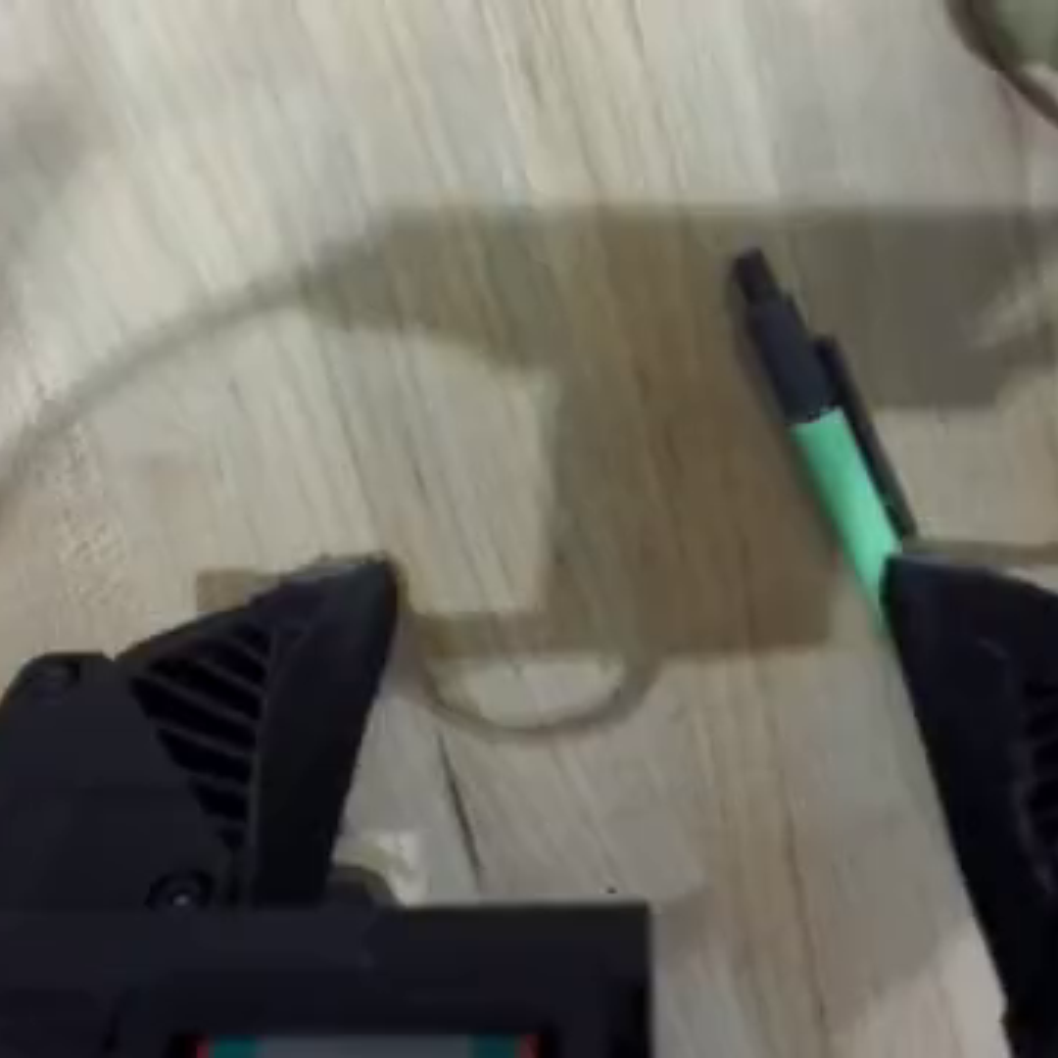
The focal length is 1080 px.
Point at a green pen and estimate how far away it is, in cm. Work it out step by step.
Location: (812, 386)
Edge pixels: (795, 439), (865, 408)
Apparent size = sqrt((865 - 795)^2 + (439 - 408)^2) = 77 px
Physical size ≈ 1.4 cm
Depth = focal length * physical size / apparent size = 1080 * 1.4 / 77 = 19.6 cm
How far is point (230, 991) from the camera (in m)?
0.11
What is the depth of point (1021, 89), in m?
0.20
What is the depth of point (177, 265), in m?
0.20
